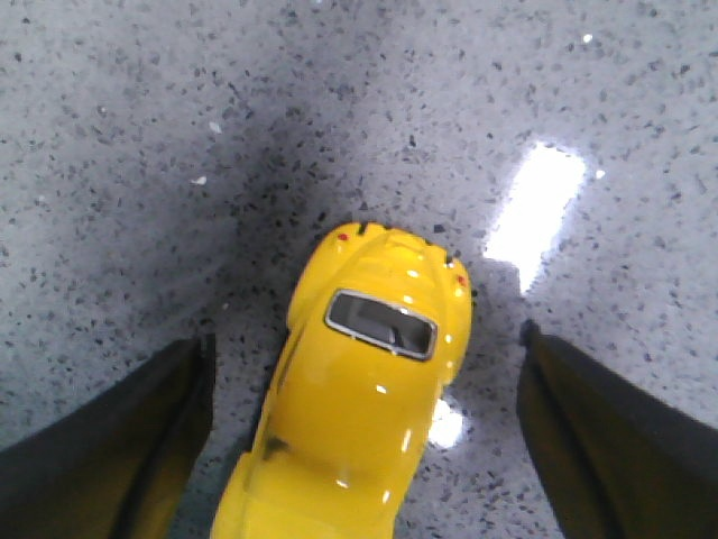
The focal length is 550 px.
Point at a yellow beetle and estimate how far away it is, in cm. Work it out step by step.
Location: (379, 317)
Opposite edges: (275, 373), (429, 427)
Apparent span = √((429 - 275)² + (427 - 373)²) = 163 px
True span ≈ 3.9 cm
Depth = focal length × true span / apparent span = 550 × 3.9 / 163 = 13.2 cm
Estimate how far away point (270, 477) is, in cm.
12.5
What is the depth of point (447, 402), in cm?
16.2
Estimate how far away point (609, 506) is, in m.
0.08
